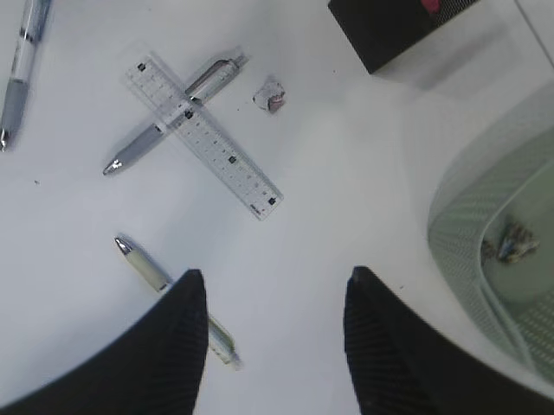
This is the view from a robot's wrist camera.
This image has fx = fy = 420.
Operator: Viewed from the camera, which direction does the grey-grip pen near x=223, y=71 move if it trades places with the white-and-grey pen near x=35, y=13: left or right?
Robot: Left.
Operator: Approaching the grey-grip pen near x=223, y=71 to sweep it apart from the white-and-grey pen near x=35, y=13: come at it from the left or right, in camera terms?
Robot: Left.
